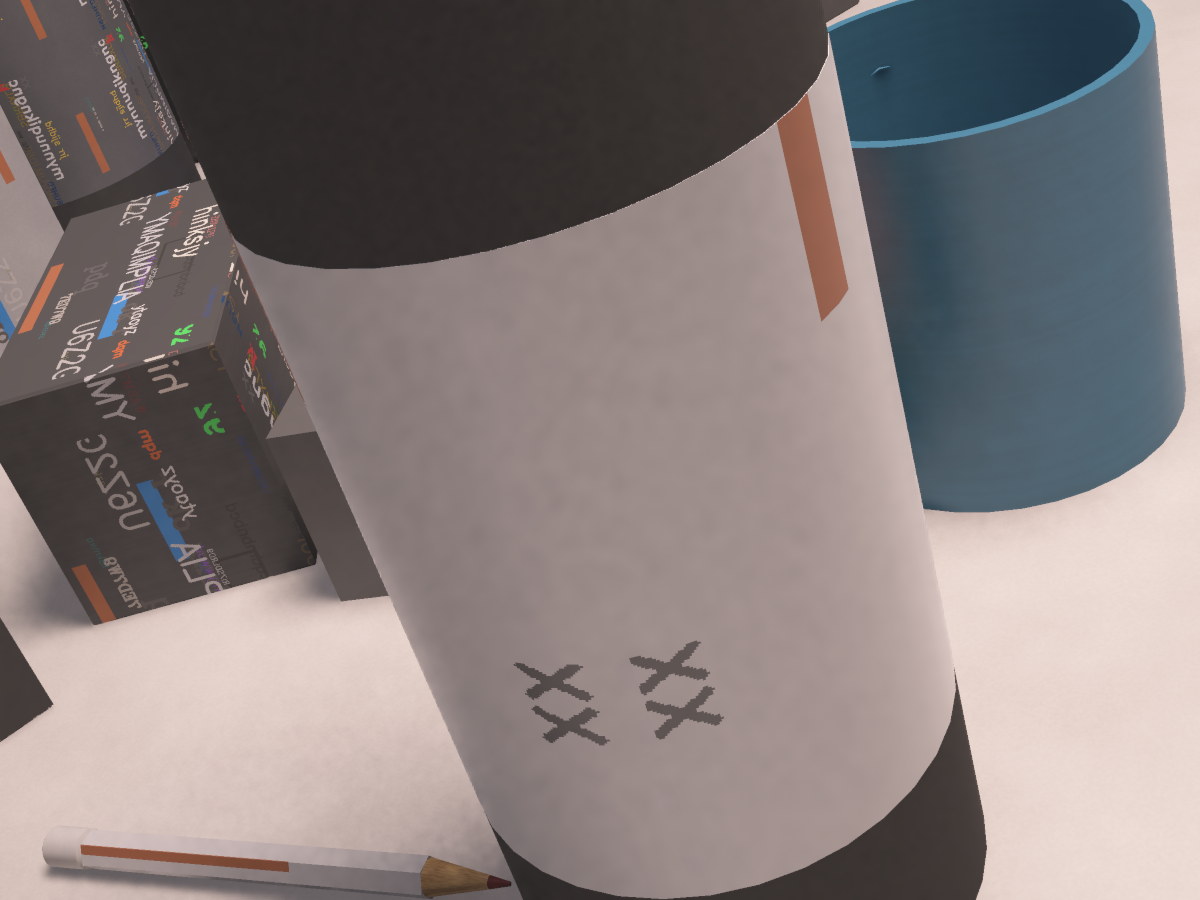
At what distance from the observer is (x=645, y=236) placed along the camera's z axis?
0.189 m

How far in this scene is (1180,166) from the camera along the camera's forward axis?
1.587 ft

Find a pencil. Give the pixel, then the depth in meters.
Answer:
(263, 863), 0.327 meters

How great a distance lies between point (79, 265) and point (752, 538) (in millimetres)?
309

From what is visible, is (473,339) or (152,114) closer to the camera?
(473,339)

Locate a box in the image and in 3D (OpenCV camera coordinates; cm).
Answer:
[150,411], at (-11.4, -1.0, 40.0)

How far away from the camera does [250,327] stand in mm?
429

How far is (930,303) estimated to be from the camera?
0.342 metres

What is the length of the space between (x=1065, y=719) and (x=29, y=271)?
1.354 ft

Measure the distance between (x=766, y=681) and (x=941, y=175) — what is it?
0.140 meters

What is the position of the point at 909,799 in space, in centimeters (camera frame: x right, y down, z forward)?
(5.0, 5.6, 25.4)

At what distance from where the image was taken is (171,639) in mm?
419

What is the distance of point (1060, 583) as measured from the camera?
34.4 centimetres

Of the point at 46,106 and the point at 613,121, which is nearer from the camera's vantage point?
the point at 613,121

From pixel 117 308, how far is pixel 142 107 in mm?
229

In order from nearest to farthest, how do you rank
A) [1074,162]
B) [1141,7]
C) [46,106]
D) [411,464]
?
[411,464], [1074,162], [1141,7], [46,106]

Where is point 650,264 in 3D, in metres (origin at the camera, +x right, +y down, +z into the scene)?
(0.006, -0.022, 0.191)

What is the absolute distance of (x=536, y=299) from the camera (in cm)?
19.0

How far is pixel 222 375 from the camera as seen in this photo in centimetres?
39.7
